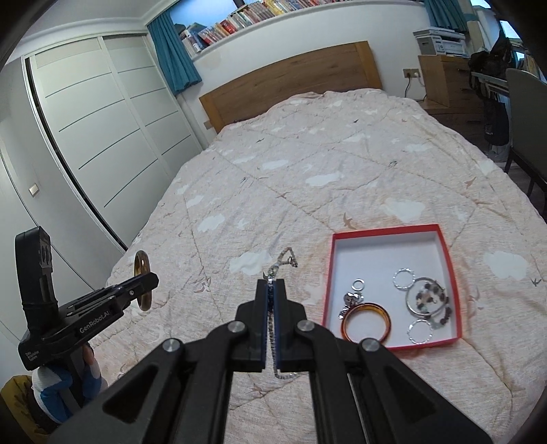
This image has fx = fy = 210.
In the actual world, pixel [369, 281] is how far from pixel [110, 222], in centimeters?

133.0 cm.

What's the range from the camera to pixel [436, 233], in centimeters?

28.8 cm.

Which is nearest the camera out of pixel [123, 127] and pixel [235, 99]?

Pixel [123, 127].

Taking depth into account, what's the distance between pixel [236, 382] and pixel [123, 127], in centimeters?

161.4 cm.

